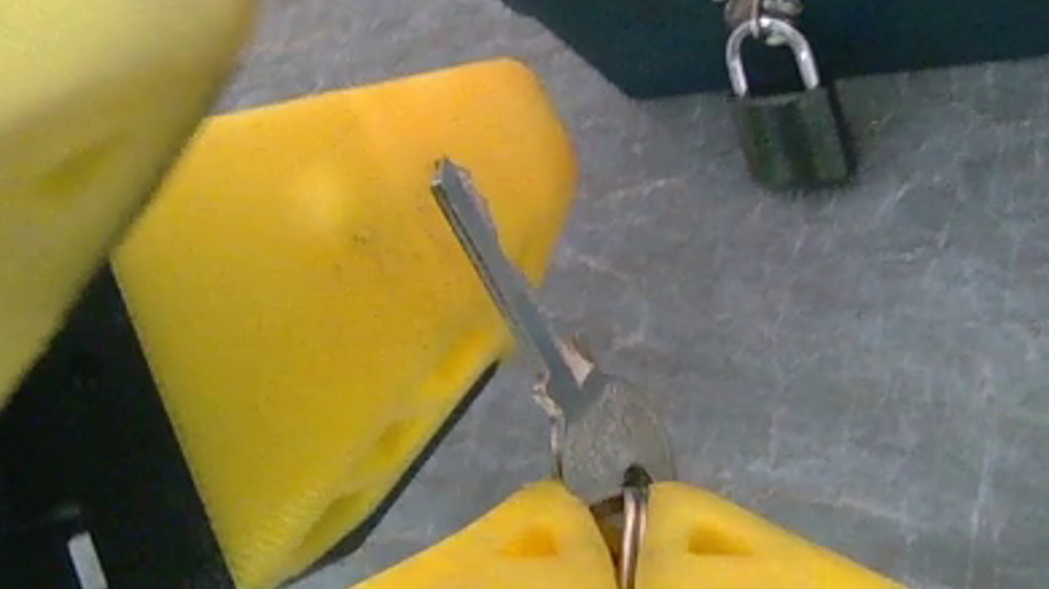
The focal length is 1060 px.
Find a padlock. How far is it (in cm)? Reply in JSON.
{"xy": [794, 133], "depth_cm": 29.8}
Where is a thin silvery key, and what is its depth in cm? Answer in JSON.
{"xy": [609, 434], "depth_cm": 10.5}
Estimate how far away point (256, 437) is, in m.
0.12
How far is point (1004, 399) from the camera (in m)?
0.25
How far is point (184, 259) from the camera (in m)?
0.12
